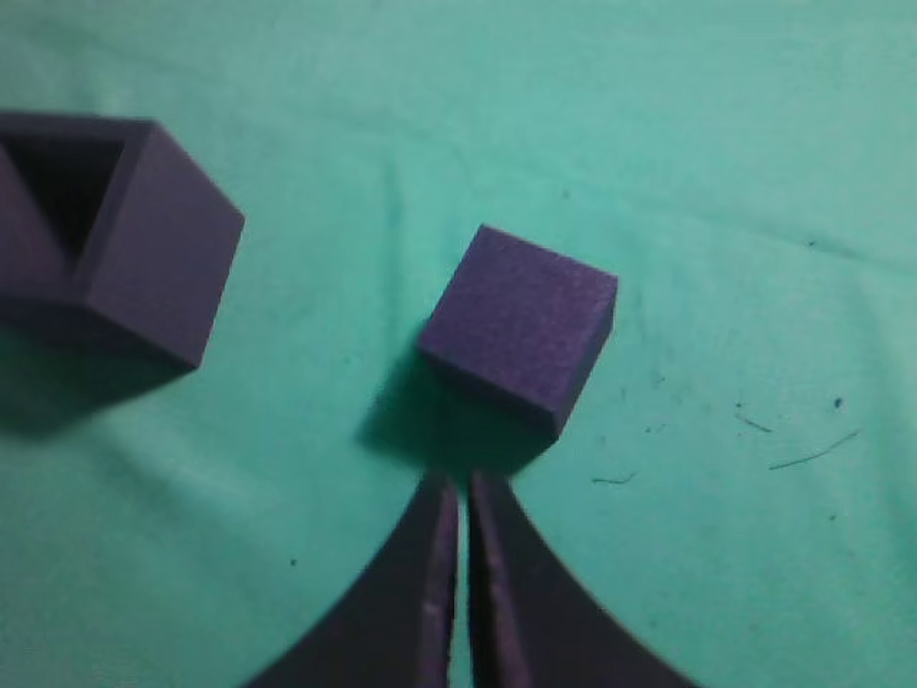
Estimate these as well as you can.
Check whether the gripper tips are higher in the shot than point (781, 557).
Yes.

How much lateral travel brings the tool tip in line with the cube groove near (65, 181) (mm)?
161mm to the left, approximately.

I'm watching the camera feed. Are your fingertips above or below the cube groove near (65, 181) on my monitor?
The fingertips appear below the cube groove near (65, 181) in the camera image.

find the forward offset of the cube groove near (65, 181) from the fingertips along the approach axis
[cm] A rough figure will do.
Roughly 20cm ahead of the tips.

